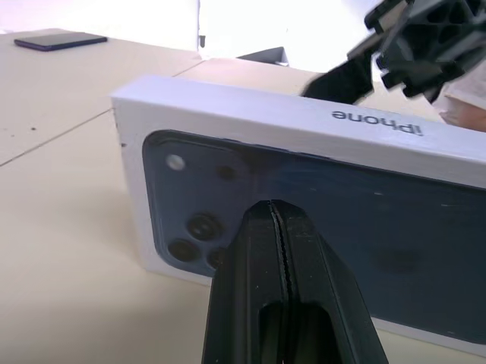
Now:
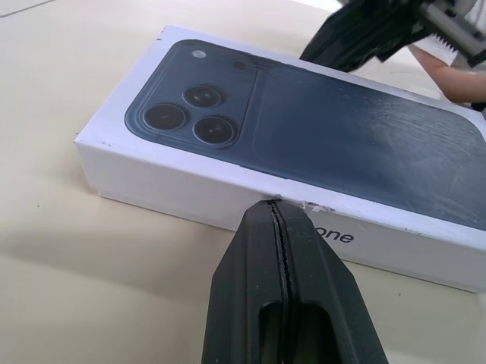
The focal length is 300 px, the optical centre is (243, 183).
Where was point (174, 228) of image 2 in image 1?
hidden
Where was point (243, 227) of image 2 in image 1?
on the gripper
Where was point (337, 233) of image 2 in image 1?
hidden
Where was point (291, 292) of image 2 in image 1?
on the gripper
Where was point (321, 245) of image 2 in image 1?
on the gripper
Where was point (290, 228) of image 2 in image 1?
on the gripper
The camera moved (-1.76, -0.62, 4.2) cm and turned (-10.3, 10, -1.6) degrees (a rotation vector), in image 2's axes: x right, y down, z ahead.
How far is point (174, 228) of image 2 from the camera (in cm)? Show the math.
Same point in image 1: hidden, so can't triangulate
Estimated depth ≈ 12.1 cm
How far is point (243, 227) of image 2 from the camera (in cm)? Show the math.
Same point in image 1: it moves with the camera, so can't triangulate
Estimated depth ≈ 7.8 cm
